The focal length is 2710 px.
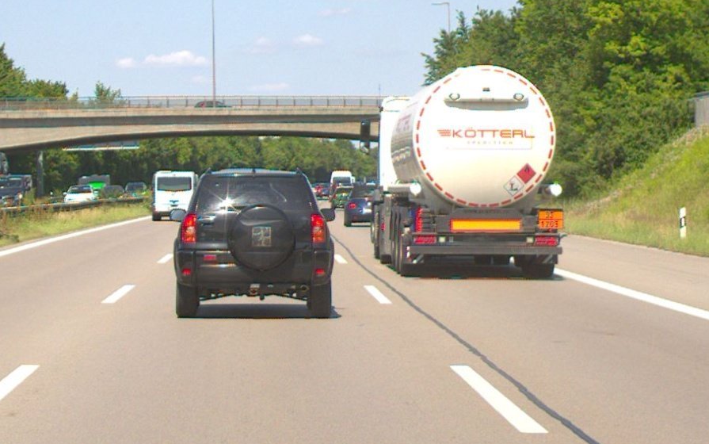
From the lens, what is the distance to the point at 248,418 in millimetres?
17525

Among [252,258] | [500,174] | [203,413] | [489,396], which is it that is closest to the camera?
[203,413]

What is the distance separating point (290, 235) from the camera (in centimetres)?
2838

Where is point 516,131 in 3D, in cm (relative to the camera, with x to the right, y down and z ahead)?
(252, -140, 4219)

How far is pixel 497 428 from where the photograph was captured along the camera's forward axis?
16902mm

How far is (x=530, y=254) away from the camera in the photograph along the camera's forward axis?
42171 mm

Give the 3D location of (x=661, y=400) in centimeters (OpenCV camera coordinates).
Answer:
(217, 126, 1926)

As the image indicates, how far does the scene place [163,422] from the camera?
17.2 metres

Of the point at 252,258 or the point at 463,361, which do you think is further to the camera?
the point at 252,258

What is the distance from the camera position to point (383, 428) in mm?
16870

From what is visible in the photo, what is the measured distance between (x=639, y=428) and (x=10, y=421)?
396 centimetres

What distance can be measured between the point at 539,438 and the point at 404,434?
2.75ft

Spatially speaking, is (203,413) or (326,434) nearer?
(326,434)

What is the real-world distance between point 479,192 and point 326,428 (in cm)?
2559

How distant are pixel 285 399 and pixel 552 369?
4013mm

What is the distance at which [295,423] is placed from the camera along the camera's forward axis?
56.4 ft

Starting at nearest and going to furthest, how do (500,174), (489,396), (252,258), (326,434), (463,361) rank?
1. (326,434)
2. (489,396)
3. (463,361)
4. (252,258)
5. (500,174)

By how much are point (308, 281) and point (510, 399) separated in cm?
968

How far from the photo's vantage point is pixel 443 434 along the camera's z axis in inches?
648

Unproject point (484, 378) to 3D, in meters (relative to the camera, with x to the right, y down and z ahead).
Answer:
(1.00, 1.19, 20.95)

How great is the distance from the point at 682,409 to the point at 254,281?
1076cm

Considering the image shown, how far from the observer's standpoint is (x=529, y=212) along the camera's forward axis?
141 feet
